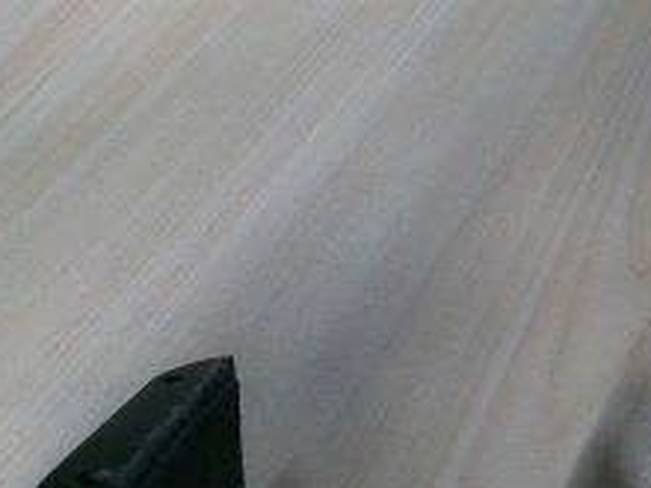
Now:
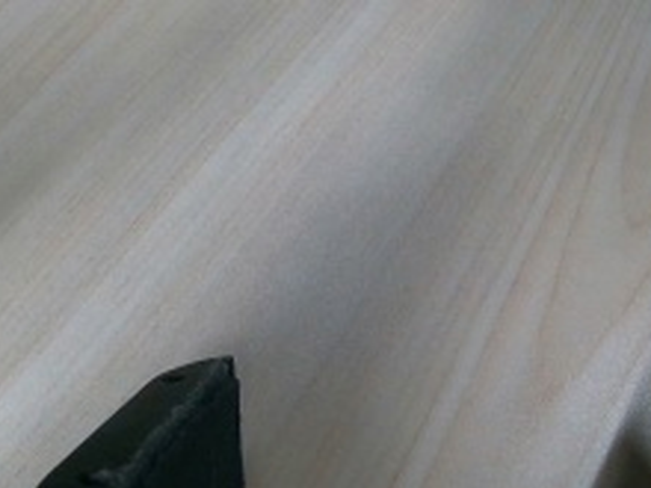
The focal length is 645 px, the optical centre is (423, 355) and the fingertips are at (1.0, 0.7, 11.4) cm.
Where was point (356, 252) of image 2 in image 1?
[379, 299]
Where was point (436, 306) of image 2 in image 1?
[455, 350]
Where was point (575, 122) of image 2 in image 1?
[583, 178]
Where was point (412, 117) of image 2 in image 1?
[431, 173]
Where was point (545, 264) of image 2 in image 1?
[555, 311]
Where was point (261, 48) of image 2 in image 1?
[293, 108]
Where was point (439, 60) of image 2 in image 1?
[457, 120]
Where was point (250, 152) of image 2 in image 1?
[280, 205]
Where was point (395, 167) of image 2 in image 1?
[415, 220]
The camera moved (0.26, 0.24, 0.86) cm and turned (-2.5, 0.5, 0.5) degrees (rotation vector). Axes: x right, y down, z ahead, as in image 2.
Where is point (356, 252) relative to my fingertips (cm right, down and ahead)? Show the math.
In image 1: (379, 299)
Lens distortion: small
With the camera's turn undone = (379, 299) rotated by (2.5, -0.5, -0.5) degrees = (373, 271)
Disparity in y = 271 - 252 = 19 px
Pixels from centre = 271 - 355 = -84 px
Depth = (focal length * move down - pixels from centre * move ahead) / disparity = (645 * 0.24 - (-84) * 0.86) / 19 = (154.8 - (-72.24)) / 19 = 227.04 / 19 = 11.9 cm
Right of the camera = (x - centre x) * depth / focal length = (356 - 423) * 11.9 / 645 = -1.2 cm
Down from the camera = (y - centre y) * depth / focal length = (252 - 355) * 11.9 / 645 = -1.9 cm
From the fingertips = (right, down, depth) - fingertips = (-1.2, -1.9, 11.9) - (1.0, 0.7, 11.4) = (-2.2, -2.6, 0.5) cm
Between the fingers? no
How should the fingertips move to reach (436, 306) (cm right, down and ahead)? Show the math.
In image 1: (455, 350)
Lens distortion: small
With the camera's turn undone = (455, 350) rotated by (2.5, -0.5, -0.5) degrees = (449, 322)
Disparity in y = 322 - 306 = 16 px
Pixels from centre = 322 - 355 = -33 px
Depth = (focal length * move down - pixels from centre * move ahead) / disparity = (645 * 0.24 - (-33) * 0.86) / 16 = (154.8 - (-28.38)) / 16 = 183.18 / 16 = 11.4 cm
Right of the camera = (x - centre x) * depth / focal length = (436 - 423) * 11.4 / 645 = 0.2 cm
Down from the camera = (y - centre y) * depth / focal length = (306 - 355) * 11.4 / 645 = -0.9 cm
From the fingertips = (right, down, depth) - fingertips = (0.2, -0.9, 11.4) - (1.0, 0.7, 11.4) = (-0.8, -1.6, 0.0) cm
Between the fingers? maybe
